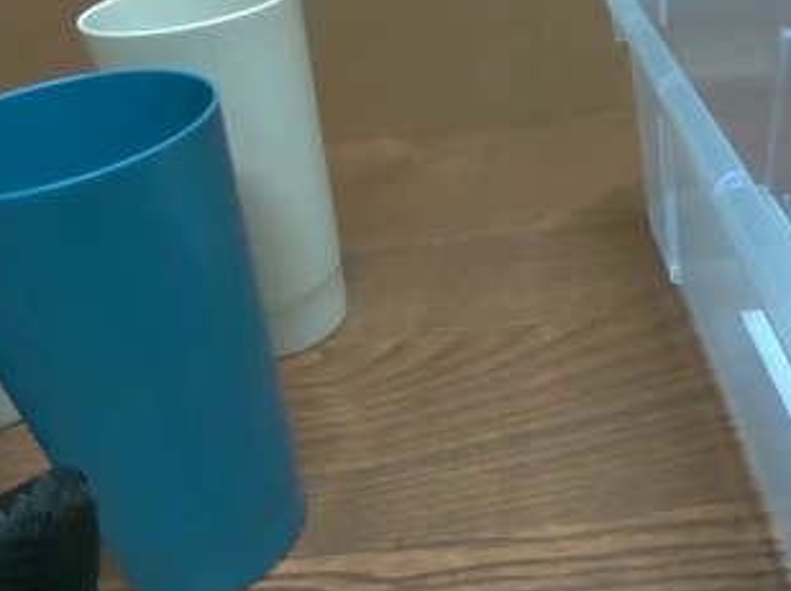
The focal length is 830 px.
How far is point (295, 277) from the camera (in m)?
0.383
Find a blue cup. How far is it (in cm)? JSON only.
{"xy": [57, 190], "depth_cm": 19.9}
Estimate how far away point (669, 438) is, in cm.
32.9
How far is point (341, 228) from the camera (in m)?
0.505
